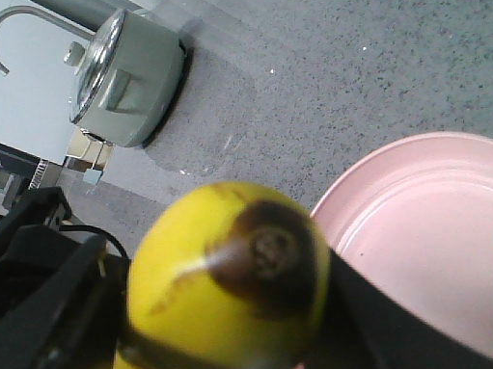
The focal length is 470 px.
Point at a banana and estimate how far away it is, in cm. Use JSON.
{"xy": [228, 276], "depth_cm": 7.0}
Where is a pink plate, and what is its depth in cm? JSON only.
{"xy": [412, 216], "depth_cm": 29.8}
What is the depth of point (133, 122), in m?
0.784
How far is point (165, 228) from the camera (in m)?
0.083
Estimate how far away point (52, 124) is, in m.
1.574
